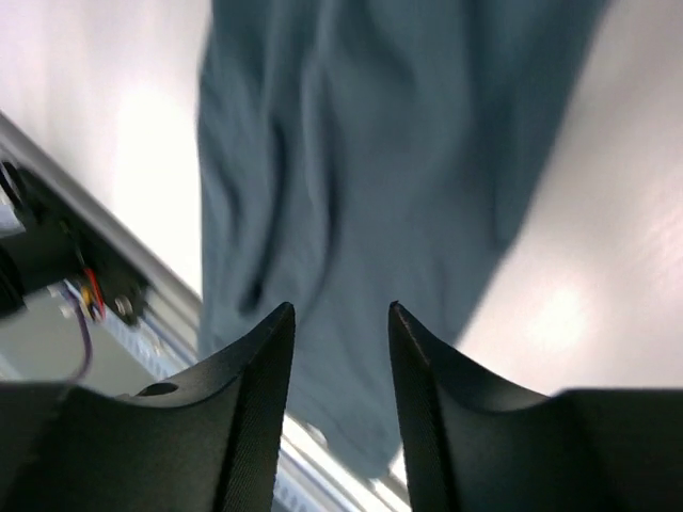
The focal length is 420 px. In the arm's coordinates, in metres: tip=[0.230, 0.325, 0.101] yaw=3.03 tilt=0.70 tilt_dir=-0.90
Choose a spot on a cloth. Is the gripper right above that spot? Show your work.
Cloth: at (378, 132)
Going straight down, the gripper lands at: (423, 232)
Gap right in the image ~ -0.026 m
Gap up in the image ~ 0.048 m
Image right, in the arm's axes = (cos(yaw), sin(yaw)) = (cos(3.03), sin(3.03)) = (-0.994, 0.111)
Image up, in the arm's axes = (-sin(yaw), cos(yaw)) = (-0.111, -0.994)
Move = gap right * image right + gap up * image up = -0.026 * (-0.994, 0.111) + 0.048 * (-0.111, -0.994) = (0.021, -0.051) m
Goal = tip + move = (0.230, 0.325) + (0.021, -0.051) = (0.251, 0.274) m
Length of the move = sqrt(0.021**2 + (-0.051)**2) = 0.055 m
Lined up (within 0.02 m)? 0.055 >= 0.02, so no
